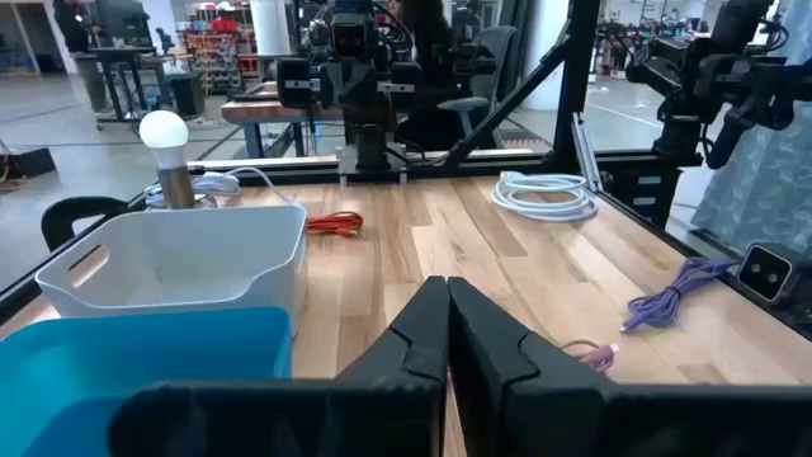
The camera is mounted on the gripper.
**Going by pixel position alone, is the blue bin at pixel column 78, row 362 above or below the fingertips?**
Below.

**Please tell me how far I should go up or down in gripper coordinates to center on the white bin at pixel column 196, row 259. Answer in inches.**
Down by 5 inches.

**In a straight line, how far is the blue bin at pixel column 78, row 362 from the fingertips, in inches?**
~13 inches.

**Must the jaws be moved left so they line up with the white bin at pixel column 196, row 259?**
Yes.

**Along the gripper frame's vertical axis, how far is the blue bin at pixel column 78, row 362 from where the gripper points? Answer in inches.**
Down by 5 inches.

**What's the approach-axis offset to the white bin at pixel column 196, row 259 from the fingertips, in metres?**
~0.32 metres.

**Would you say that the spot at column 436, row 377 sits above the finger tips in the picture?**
No.

